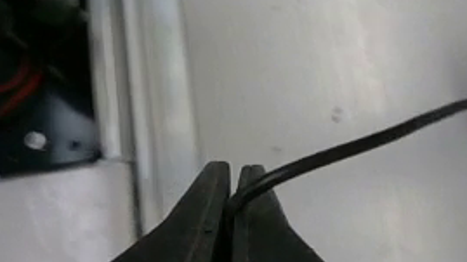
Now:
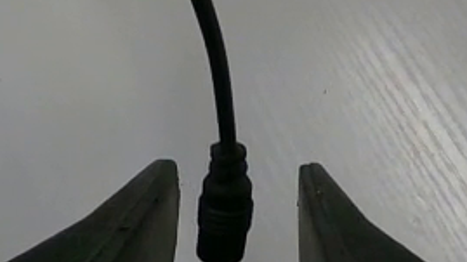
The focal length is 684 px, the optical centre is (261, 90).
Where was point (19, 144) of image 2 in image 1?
[407, 167]
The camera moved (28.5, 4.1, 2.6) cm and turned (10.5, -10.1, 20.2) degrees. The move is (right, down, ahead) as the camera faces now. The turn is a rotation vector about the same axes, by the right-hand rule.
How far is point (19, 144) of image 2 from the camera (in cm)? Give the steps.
Match in image 1: (407, 167)
Lens distortion: small
With the camera's turn undone = (407, 167) rotated by (-10.5, 10.1, -20.2) degrees = (587, 220)
Parallax in x = 587 - 19 = 568 px
Pixels from centre = 587 - 261 = 326 px
Depth = (focal length · move right - pixels from centre · move ahead) / parallax = (684 · 28.5 - 326 · 2.6) / 568 = (19494 - 847.6) / 568 = 18646.4 / 568 = 32.8 cm
